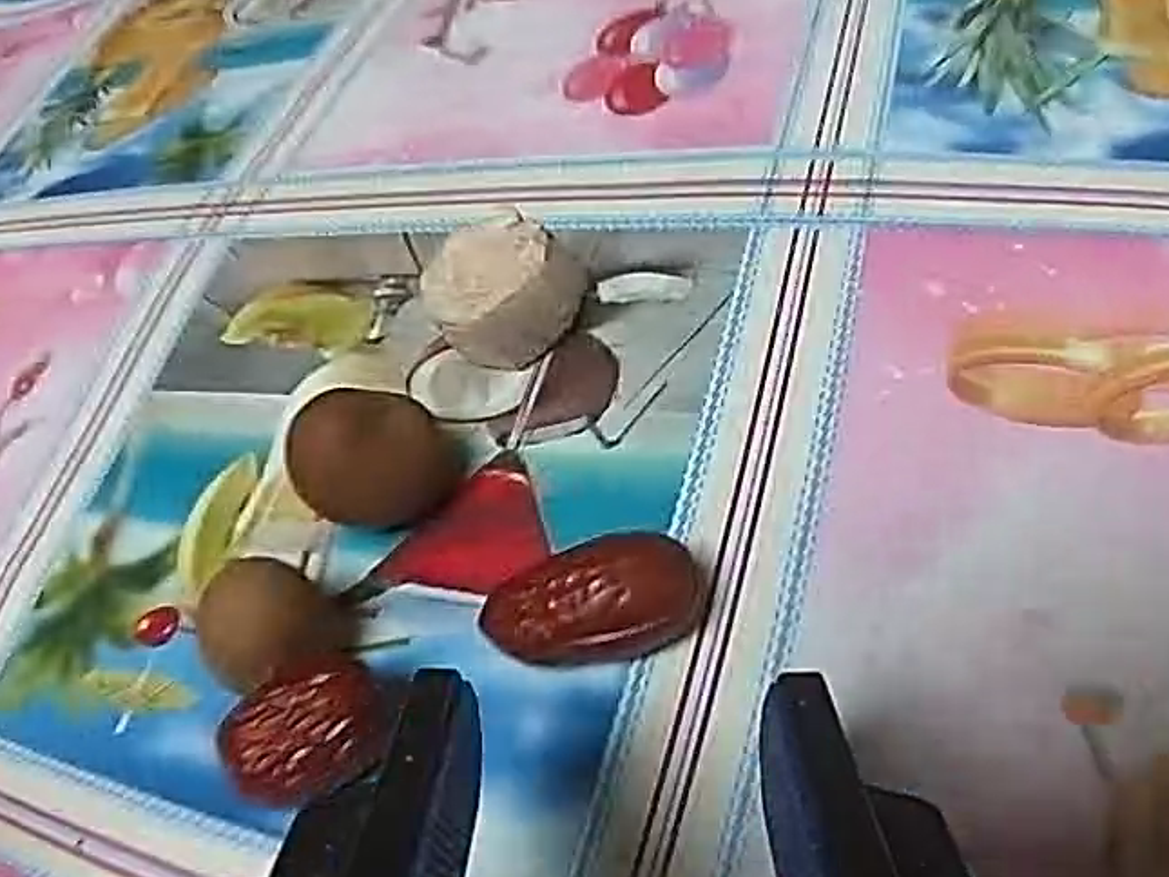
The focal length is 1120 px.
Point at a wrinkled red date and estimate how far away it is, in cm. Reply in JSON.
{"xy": [606, 598], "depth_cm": 14.9}
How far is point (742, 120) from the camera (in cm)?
22.2
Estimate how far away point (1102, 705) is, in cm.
13.1
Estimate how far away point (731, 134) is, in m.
0.22
